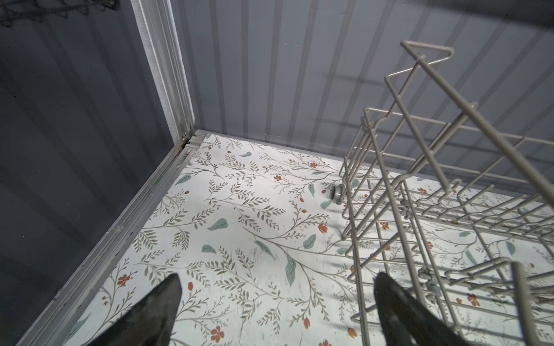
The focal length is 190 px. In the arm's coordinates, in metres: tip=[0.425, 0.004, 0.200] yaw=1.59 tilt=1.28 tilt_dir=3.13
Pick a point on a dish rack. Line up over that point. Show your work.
Dish rack: pixel (439, 210)
Spot straight below the gripper: (261, 344)
Error right in the image ~ 0.340 m
Error up in the image ~ 0.194 m
Image right, in the arm's axes = (cos(yaw), sin(yaw)) = (cos(1.59), sin(1.59)) = (-0.019, 1.000)
Image up, in the arm's axes = (-sin(yaw), cos(yaw)) = (-1.000, -0.019)
Move = error right * image right + error up * image up = 0.340 * (-0.019, 1.000) + 0.194 * (-1.000, -0.019) = (-0.200, 0.336) m
Target = tip + move = (0.425, 0.004) + (-0.200, 0.336) = (0.225, 0.340) m
Length of the move = sqrt((-0.200)**2 + 0.336**2) = 0.391 m
Lined up to begin with (within 0.02 m)? 0.391 >= 0.02, so no
